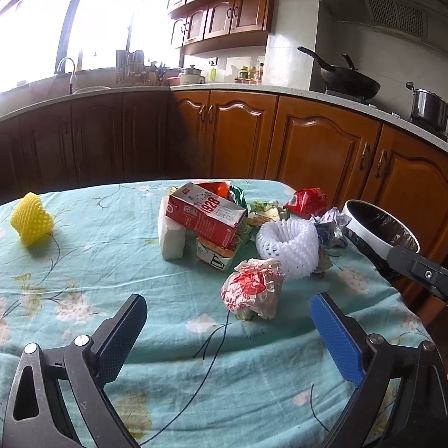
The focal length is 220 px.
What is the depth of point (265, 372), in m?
0.167
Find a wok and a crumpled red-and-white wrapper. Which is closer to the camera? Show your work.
Wok: at (347, 81), depth ≈ 68.9 cm
Crumpled red-and-white wrapper: at (254, 287), depth ≈ 19.7 cm
Comparison: 19.7 < 68.9
Answer: crumpled red-and-white wrapper
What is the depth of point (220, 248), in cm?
27.2
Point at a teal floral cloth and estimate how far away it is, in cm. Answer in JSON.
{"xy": [122, 241], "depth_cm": 30.4}
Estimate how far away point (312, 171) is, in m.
0.857
